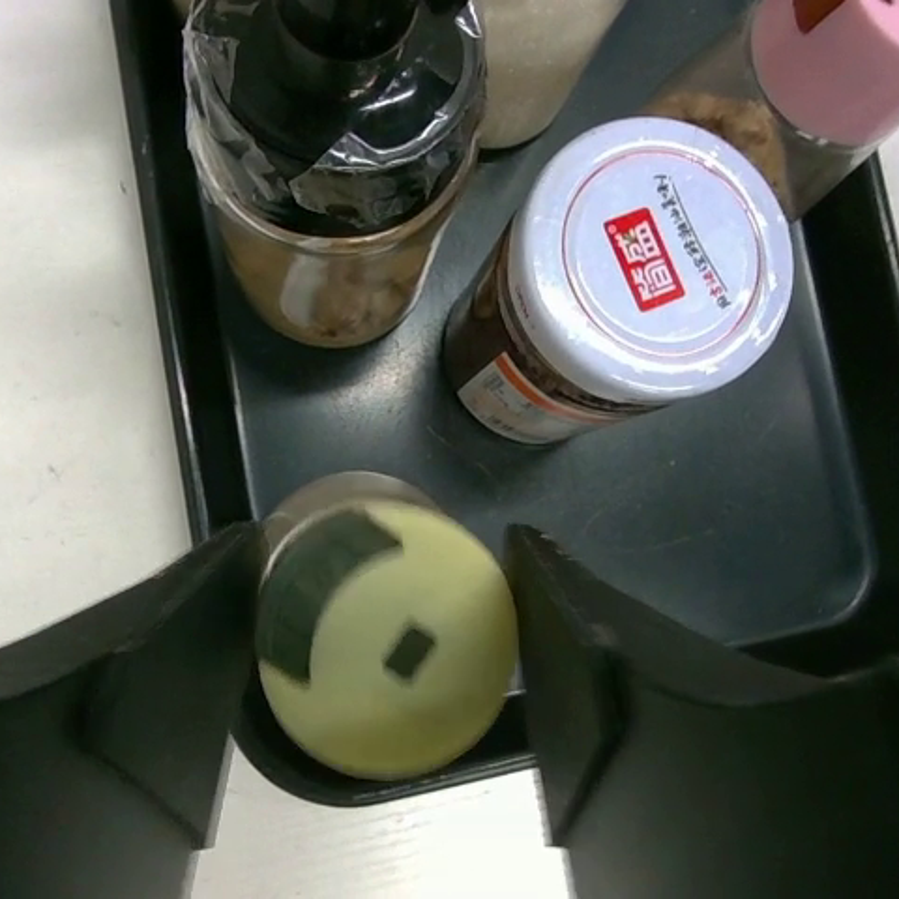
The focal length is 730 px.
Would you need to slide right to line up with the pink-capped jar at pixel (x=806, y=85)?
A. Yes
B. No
A. Yes
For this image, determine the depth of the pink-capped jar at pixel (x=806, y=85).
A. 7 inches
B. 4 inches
A. 7 inches
